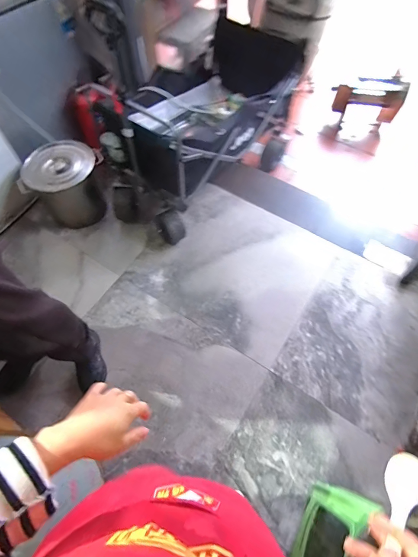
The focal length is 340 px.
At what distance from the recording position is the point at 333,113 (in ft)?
7.222

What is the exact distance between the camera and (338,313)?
1466 millimetres

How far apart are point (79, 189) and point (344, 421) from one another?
56.07 inches

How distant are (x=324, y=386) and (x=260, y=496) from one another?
0.456m

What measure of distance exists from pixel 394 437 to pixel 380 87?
5.978 ft

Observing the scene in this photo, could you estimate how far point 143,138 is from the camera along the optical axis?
1276 mm

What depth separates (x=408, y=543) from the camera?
33.9 centimetres

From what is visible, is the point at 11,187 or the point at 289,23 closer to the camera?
the point at 11,187

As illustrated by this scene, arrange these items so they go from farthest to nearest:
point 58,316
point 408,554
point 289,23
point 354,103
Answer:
point 354,103 → point 289,23 → point 58,316 → point 408,554

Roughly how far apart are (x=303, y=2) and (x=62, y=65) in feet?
3.913

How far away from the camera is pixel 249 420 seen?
1260mm

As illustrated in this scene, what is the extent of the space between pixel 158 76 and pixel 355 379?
1.548 meters

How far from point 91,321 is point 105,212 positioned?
59.3cm

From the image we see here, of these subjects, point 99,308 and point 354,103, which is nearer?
point 99,308

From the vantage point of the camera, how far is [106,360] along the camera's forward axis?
53.65 inches

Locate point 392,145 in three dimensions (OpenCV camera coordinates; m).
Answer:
(1.138, -0.827, 2.099)

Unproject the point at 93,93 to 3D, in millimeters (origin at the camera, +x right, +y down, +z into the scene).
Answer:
(-470, -751, 1372)

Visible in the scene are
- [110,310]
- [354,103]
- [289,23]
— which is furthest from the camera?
[354,103]

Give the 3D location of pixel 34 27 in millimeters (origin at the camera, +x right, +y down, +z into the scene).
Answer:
(-664, -956, 1287)

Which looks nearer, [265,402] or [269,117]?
[265,402]

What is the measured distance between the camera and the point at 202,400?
4.240 ft

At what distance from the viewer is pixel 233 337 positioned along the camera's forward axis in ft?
4.657

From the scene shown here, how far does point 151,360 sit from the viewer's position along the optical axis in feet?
4.543
